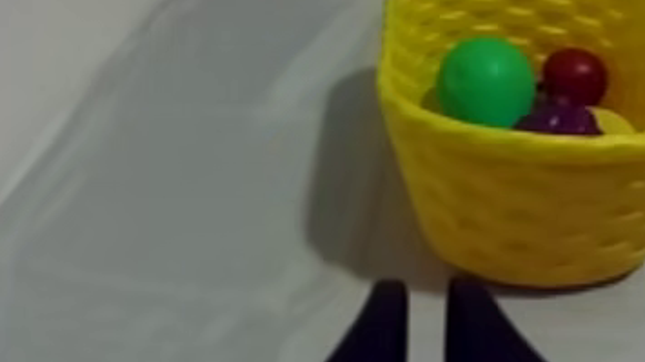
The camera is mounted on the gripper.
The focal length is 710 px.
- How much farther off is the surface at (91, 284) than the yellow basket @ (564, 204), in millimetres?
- Approximately 107 mm.
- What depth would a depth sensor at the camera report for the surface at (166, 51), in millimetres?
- Roughly 661 mm from the viewpoint.
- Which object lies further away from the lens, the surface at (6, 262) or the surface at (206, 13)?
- The surface at (206, 13), by depth.
